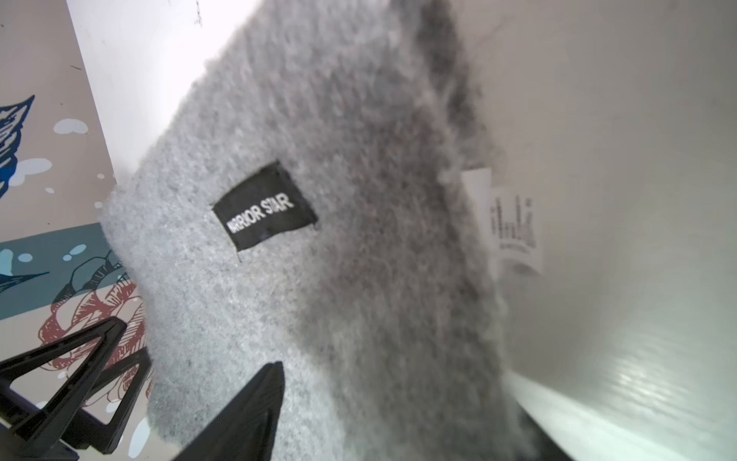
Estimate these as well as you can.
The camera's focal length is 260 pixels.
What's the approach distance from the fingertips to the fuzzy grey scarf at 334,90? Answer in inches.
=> 0.5in
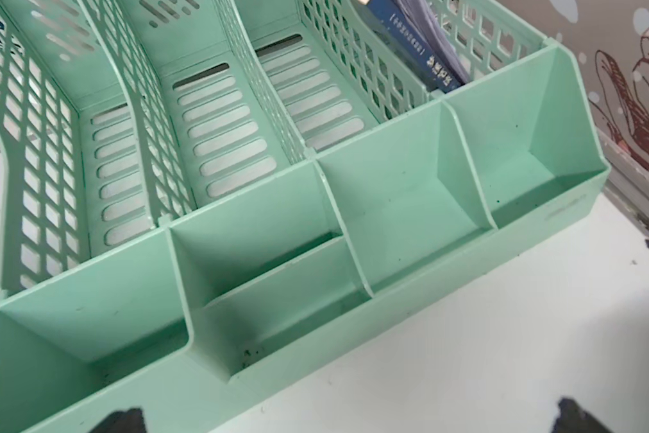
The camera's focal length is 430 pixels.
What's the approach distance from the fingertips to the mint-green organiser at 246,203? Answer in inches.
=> 5.5in
